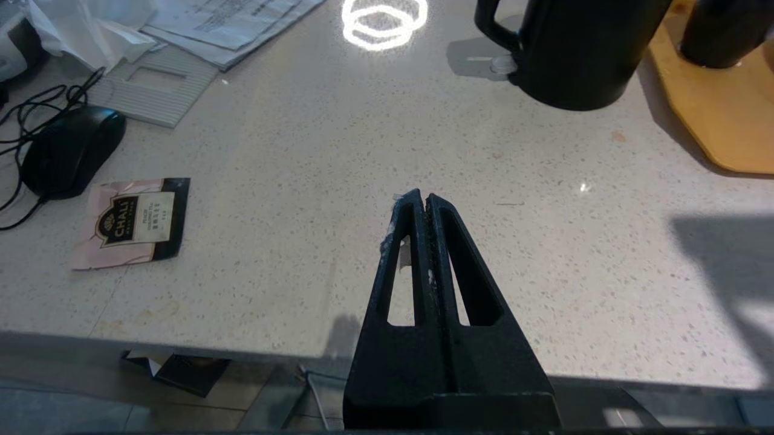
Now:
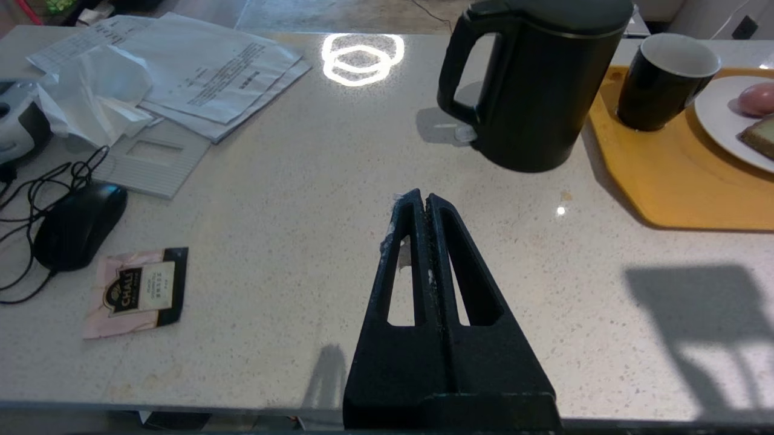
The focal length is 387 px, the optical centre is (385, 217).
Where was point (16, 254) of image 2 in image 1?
[4, 179]
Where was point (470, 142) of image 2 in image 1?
[509, 76]
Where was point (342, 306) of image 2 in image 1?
[359, 245]
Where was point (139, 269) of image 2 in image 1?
[135, 198]
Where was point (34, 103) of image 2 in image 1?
[25, 18]
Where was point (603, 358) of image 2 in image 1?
[661, 315]
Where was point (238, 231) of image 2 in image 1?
[245, 163]
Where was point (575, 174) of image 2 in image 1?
[629, 114]
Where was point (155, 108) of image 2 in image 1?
[158, 33]
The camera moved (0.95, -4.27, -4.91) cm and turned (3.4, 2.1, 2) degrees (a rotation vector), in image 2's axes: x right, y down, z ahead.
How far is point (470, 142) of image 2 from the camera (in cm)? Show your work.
In image 1: (509, 76)
Lens distortion: small
Corrected for the turn = (509, 76) rotated by (-3.4, -2.1, -2) degrees = (487, 99)
Parallax in y = 99 - 142 = -43 px
Pixels from centre = 99 - 217 = -118 px
Depth = (focal length · move down - pixels from centre · move ahead) / parallax = (387 · (-4.27) - (-118) · (-4.91)) / (-43) = (-1652.49 - 579.38) / (-43) = -2231.87 / (-43) = 51.9 cm
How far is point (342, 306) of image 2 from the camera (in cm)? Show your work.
In image 1: (359, 245)
Lens distortion: small
Corrected for the turn = (359, 245) rotated by (-3.4, -2.1, -2) degrees = (346, 269)
Parallax in y = 269 - 306 = -37 px
Pixels from centre = 269 - 217 = 52 px
Depth = (focal length · move down - pixels from centre · move ahead) / parallax = (387 · (-4.27) - 52 · (-4.91)) / (-37) = (-1652.49 - (-255.32)) / (-37) = -1397.17 / (-37) = 37.8 cm
